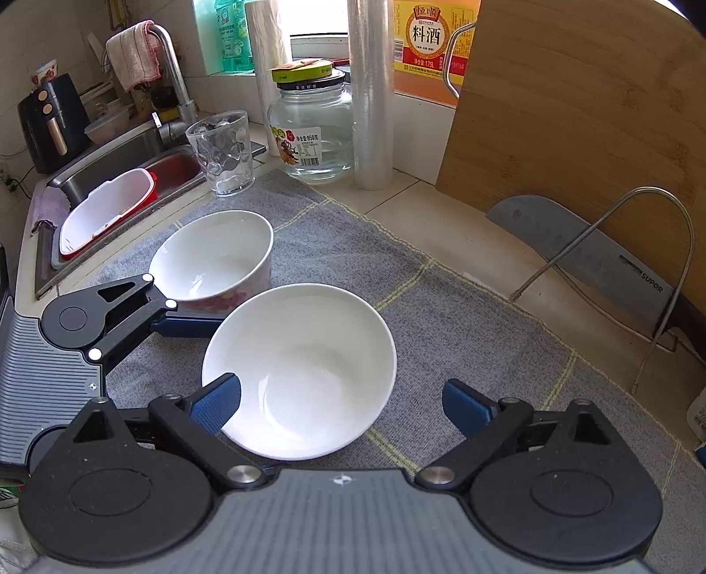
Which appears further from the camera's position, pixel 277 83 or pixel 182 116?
pixel 182 116

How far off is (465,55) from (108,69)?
1.43 metres

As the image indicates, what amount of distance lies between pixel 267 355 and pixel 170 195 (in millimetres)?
329

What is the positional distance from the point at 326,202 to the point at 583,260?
269 mm

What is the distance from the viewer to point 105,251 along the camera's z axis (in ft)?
1.15

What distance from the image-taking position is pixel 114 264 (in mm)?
312

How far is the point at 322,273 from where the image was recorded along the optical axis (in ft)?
0.93

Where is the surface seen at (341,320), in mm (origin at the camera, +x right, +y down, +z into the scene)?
(0, 11, 208)

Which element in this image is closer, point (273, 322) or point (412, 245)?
point (273, 322)

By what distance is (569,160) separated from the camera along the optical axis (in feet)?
0.61

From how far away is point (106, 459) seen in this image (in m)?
0.05

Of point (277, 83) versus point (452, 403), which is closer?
point (452, 403)

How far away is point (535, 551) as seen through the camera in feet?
0.10

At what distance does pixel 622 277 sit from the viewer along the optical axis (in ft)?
0.59

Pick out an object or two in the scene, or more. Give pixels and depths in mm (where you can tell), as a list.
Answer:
- film roll [371,93]
- sink [173,171]: 526 mm
- glass jar [313,128]
- tumbler [223,155]: 348 mm

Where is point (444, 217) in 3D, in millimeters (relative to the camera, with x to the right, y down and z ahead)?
(111, -93, 337)

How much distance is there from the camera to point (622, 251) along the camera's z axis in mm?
173

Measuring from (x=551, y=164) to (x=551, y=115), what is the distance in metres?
0.04
